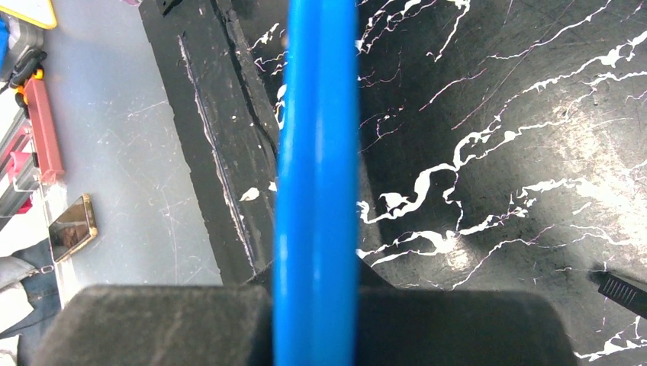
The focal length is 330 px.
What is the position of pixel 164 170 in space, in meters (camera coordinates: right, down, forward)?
(-0.216, -0.022, 0.445)

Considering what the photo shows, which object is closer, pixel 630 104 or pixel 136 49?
pixel 630 104

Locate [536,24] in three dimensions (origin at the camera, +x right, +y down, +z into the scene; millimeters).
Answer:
(142, -109, 219)

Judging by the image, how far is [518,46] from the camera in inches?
8.84

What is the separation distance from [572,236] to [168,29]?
494 millimetres

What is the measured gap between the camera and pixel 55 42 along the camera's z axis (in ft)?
2.065

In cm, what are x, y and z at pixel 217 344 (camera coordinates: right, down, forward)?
(-1.0, 1.5, 3.1)

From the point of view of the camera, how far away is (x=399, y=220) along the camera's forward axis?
0.271 meters

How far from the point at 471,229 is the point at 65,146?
71.4 cm

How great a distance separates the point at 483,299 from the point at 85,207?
2.204 ft

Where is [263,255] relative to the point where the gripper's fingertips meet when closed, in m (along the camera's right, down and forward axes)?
(-0.057, 0.056, 0.203)

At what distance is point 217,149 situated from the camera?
1.277 ft

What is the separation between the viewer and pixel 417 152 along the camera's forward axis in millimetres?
263

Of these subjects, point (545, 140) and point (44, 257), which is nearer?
point (545, 140)

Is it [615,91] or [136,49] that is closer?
[615,91]

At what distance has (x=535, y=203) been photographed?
22.1 cm

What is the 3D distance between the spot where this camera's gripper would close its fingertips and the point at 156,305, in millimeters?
116

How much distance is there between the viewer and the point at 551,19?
0.215 m

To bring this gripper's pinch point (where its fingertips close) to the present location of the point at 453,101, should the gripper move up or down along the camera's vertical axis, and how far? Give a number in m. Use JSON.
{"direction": "up", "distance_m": 0.081}

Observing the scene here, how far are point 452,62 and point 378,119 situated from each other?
71 mm

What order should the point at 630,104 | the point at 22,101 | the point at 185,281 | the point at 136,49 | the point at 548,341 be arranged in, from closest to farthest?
the point at 548,341 < the point at 630,104 < the point at 185,281 < the point at 136,49 < the point at 22,101

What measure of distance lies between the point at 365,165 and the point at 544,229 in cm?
13.9

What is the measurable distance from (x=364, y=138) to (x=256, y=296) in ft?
0.846

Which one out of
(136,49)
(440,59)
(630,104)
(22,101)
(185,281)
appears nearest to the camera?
(630,104)

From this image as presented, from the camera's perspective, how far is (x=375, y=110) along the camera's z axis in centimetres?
28.2

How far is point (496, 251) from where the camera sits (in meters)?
0.234

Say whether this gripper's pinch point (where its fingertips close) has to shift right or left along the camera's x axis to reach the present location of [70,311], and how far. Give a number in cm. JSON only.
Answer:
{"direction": "left", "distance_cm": 1.8}
